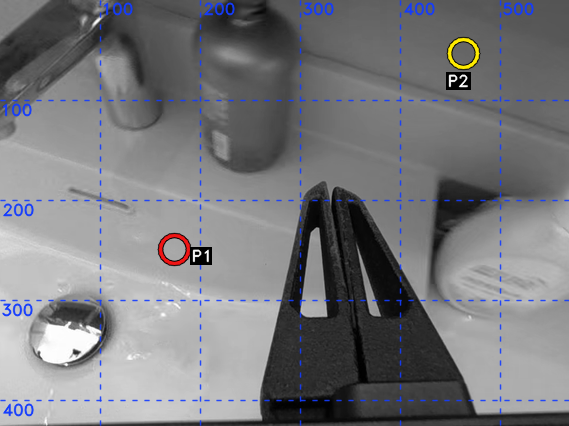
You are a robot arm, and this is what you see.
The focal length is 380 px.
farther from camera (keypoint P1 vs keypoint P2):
keypoint P1
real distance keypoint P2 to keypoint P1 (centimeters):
30.5
